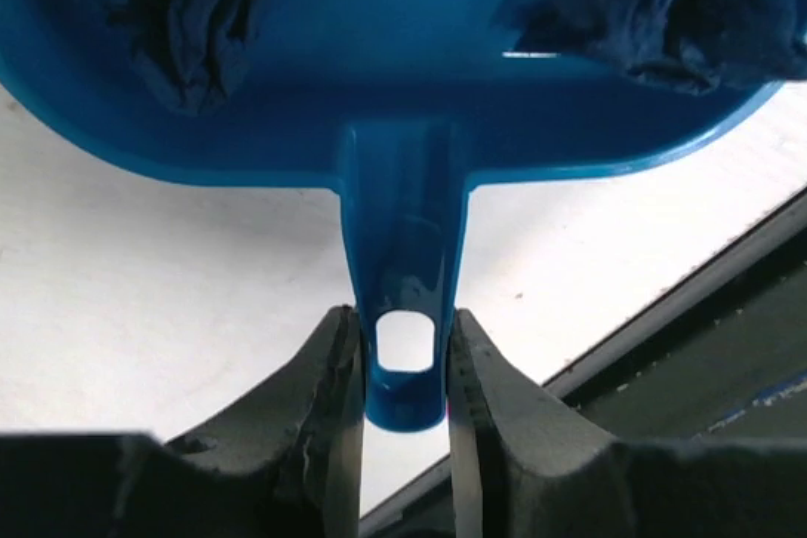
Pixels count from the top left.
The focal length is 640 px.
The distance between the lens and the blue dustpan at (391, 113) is 10.8 cm.
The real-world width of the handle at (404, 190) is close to 2.0 cm.
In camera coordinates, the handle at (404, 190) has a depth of 11.1 cm.
